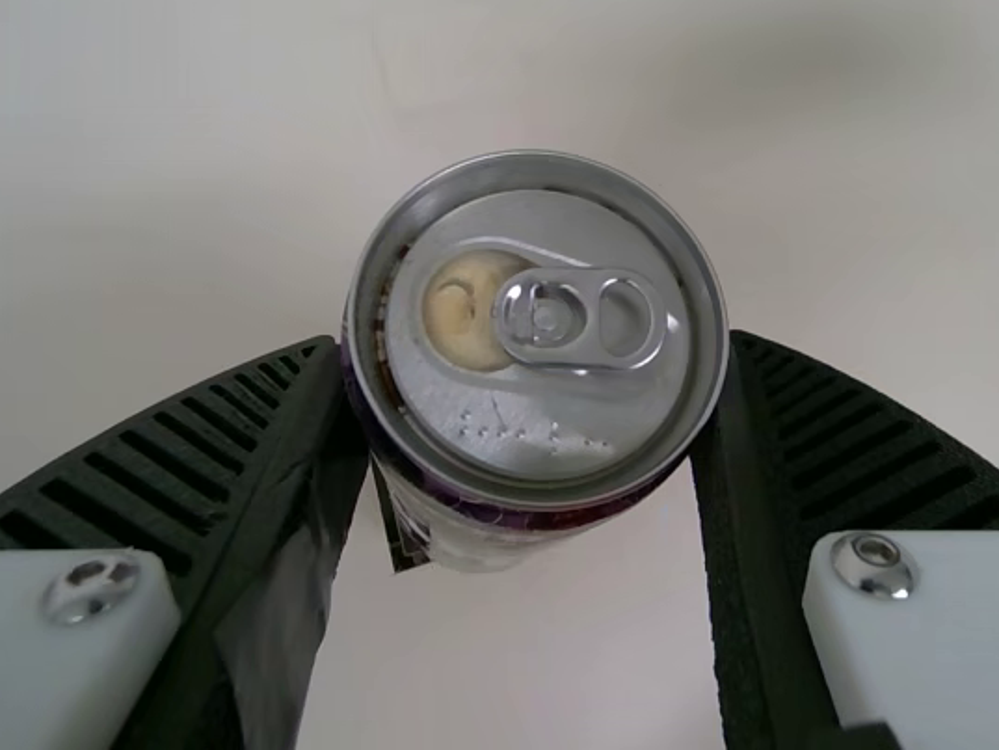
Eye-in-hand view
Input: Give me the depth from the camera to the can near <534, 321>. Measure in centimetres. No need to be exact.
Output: 11 cm or so.
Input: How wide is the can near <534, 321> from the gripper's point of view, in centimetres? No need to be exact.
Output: I'd put it at 6 cm.
